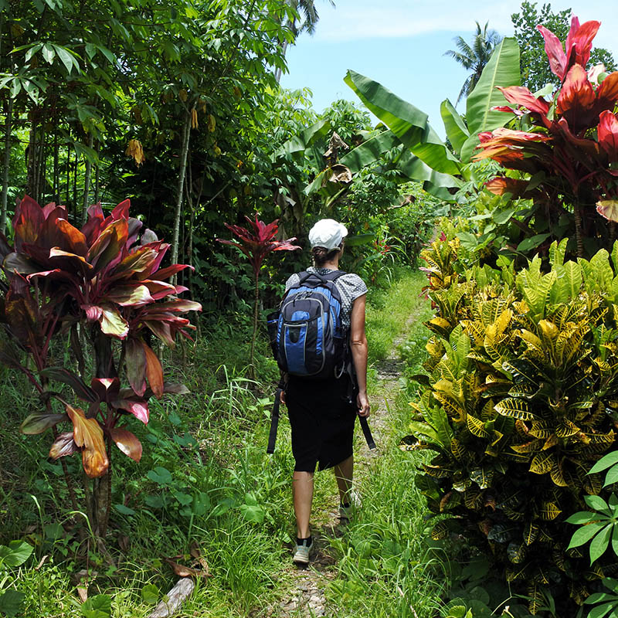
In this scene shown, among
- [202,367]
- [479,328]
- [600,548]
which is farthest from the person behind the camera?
[202,367]

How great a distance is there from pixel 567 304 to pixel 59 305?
7.33ft

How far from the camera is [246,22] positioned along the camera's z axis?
15.9ft

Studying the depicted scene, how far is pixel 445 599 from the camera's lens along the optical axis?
2537 millimetres

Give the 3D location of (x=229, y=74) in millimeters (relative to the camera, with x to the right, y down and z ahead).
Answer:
(-707, -2092, 5031)

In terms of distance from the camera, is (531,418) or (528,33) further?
(528,33)

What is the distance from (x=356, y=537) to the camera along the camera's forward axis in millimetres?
3016

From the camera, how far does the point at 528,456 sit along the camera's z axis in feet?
7.11

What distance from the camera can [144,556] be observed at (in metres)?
2.85

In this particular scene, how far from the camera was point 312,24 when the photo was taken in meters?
35.4

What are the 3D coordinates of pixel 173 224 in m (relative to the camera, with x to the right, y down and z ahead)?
(-1.48, -0.92, 6.14)

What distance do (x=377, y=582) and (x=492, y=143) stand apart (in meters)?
2.20

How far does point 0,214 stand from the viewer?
13.2ft

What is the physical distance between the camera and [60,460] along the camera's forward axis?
117 inches

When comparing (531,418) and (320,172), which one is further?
(320,172)

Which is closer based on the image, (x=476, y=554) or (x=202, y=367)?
(x=476, y=554)

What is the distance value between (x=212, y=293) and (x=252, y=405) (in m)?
2.06

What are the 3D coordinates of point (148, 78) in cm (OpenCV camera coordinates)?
(-129, -186, 454)

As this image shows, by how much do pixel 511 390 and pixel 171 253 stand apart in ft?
15.8

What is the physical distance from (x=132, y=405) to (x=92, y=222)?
2.84ft

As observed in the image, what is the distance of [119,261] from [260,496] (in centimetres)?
171

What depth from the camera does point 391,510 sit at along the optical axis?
322 centimetres

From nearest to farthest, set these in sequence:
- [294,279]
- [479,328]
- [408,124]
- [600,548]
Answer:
[600,548] < [479,328] < [294,279] < [408,124]
